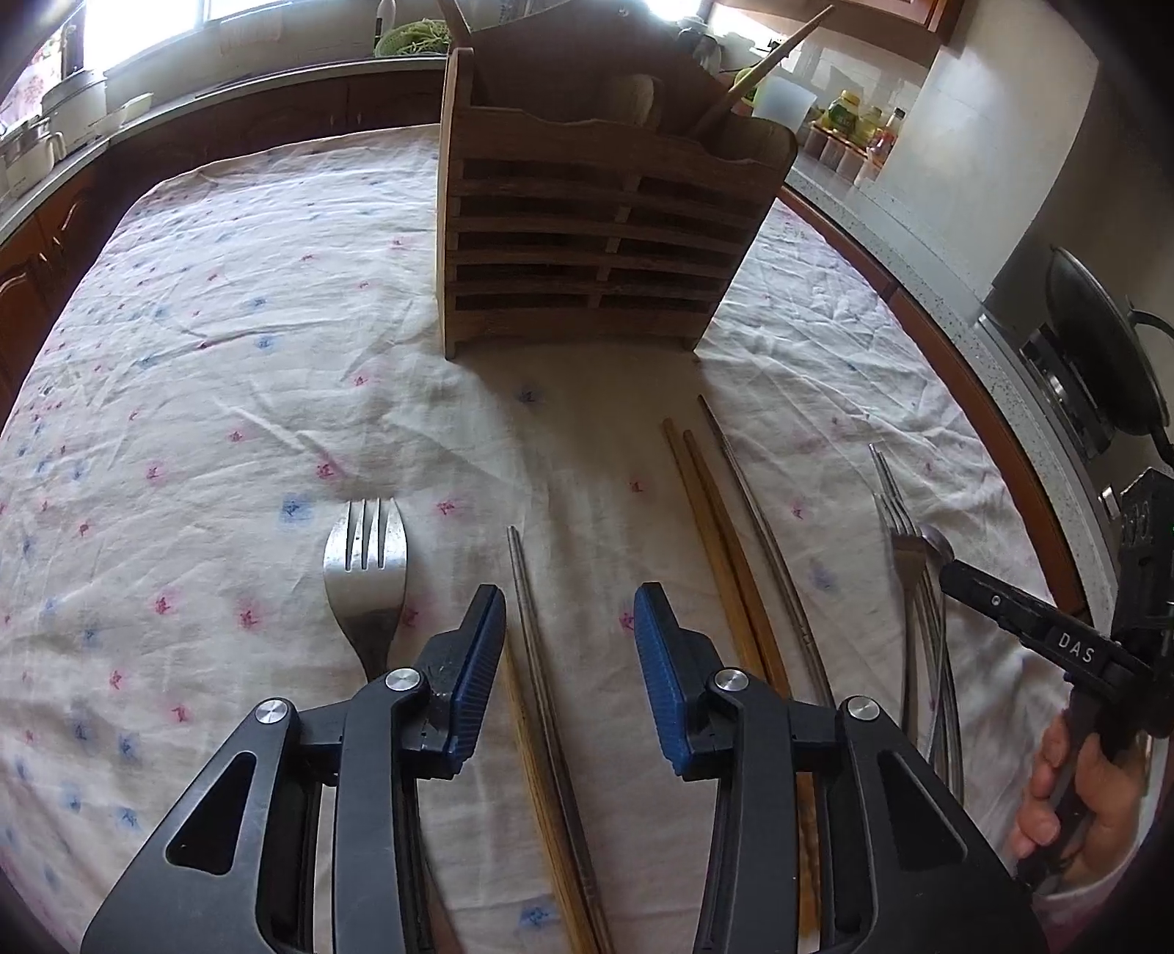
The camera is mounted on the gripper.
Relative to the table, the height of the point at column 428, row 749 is 2.5 in.
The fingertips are 0.8 in off the table.
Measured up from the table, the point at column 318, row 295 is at 0.0 in.
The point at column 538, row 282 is 1.5 in above the table.
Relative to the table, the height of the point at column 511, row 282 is 1.5 in.
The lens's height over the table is 5.8 in.
